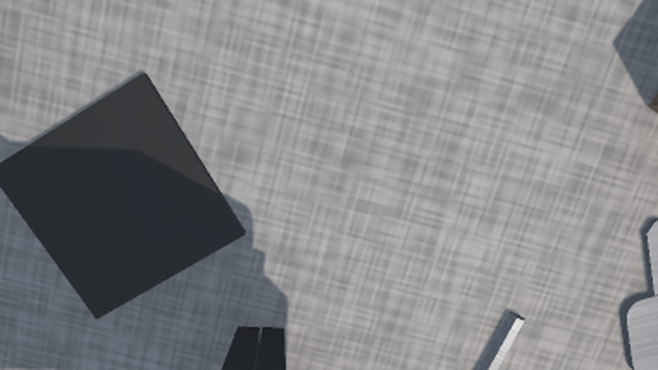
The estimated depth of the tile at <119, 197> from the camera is 5.4in.
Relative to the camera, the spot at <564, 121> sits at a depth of 5.7in.
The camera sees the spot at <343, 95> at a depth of 5.5in.
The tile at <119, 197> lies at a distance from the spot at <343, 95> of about 2.7in.
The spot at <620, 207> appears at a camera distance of 5.9in.
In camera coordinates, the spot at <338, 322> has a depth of 5.9in.
